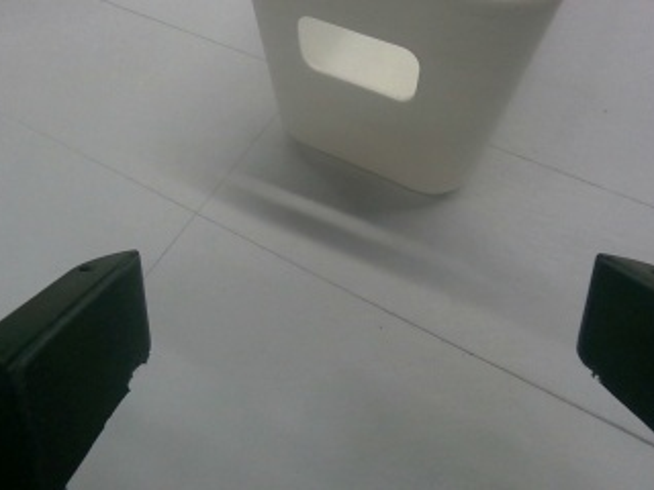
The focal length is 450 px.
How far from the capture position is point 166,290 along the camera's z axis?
0.174 metres

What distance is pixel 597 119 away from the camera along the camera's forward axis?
208 millimetres

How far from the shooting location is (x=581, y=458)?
144 mm

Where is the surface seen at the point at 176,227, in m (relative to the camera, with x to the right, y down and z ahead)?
(-0.064, -0.007, 0.187)

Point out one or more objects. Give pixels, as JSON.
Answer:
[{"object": "white bin", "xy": [399, 82]}]

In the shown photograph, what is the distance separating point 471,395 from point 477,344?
0.018 metres

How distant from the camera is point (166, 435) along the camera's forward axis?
15.1 cm

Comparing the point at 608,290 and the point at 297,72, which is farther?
the point at 297,72

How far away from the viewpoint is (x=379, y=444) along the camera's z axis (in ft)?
0.484

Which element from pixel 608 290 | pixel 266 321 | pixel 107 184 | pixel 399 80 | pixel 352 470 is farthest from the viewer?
pixel 399 80

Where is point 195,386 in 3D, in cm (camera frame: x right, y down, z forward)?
(-4.7, 5.1, 15.8)

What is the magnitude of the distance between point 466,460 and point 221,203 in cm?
13.6

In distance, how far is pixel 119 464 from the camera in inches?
5.79

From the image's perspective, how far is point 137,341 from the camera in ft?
0.287

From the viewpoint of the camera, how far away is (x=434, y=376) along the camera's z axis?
157 mm

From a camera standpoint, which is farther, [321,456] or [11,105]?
[11,105]

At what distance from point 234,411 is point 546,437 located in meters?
0.105

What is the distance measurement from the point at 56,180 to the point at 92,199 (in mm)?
23
